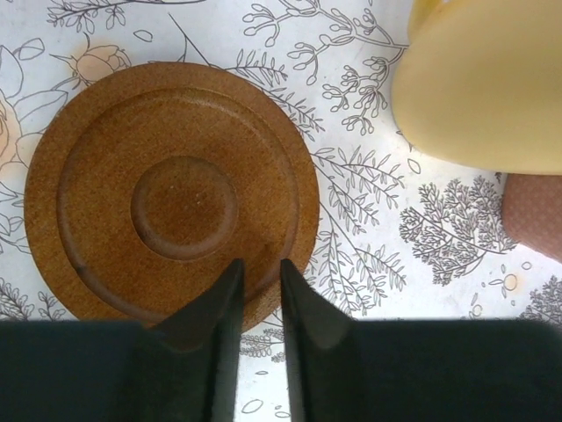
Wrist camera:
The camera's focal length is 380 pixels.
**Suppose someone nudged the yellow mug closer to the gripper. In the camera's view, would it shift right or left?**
left

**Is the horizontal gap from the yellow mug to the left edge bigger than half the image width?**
yes

